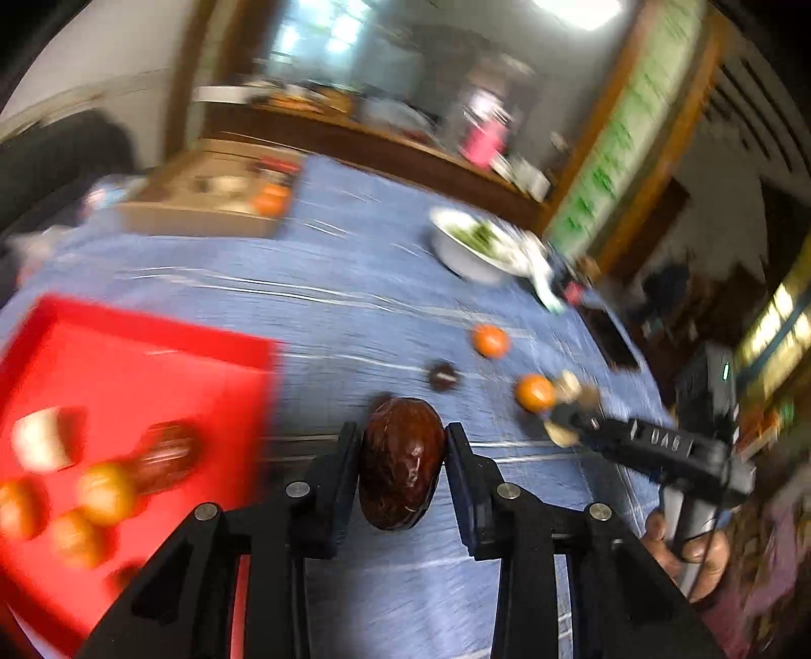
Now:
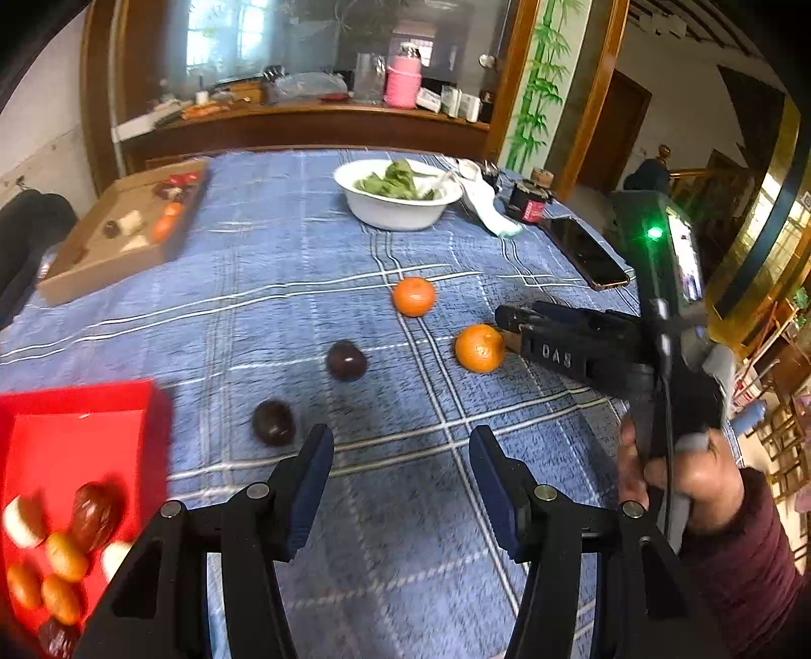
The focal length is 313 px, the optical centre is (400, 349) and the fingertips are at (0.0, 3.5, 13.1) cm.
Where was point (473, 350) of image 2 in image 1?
[532, 392]
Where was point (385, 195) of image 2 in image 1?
[472, 248]
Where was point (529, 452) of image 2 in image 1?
[559, 477]
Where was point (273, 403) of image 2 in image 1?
[390, 393]
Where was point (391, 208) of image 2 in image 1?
[471, 259]
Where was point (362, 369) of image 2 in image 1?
[451, 386]
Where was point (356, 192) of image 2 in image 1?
[453, 240]
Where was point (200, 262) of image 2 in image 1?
[300, 251]
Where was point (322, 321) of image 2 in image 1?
[415, 338]
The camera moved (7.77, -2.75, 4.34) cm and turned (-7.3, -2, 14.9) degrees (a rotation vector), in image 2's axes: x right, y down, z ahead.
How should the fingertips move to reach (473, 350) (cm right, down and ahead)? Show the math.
Match in image 1: (532, 392)
Lens distortion: too large to triangulate
Estimated depth: about 21.3 cm
Right of the camera = (x - centre x) * depth / focal length = (473 - 400) * 21.3 / 313 = 5.0 cm
Down from the camera = (y - centre y) * depth / focal length = (350 - 349) * 21.3 / 313 = 0.1 cm
Offset = (right, down, depth) - fingertips = (5.0, 0.1, 21.3) - (0.0, 3.5, 13.1) = (5.0, -3.4, 8.2) cm
Between the fingers? no
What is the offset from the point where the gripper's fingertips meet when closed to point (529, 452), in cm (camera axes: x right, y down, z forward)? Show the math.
Match in image 1: (559, 477)
Lens distortion: too large to triangulate
Estimated depth: about 19.0 cm
Right of the camera: about 8.7 cm
Down from the camera: about 6.9 cm
Offset = (right, down, depth) - fingertips = (8.7, 6.9, 19.0) - (0.0, 3.5, 13.1) = (8.7, 3.4, 5.9) cm
Between the fingers? no
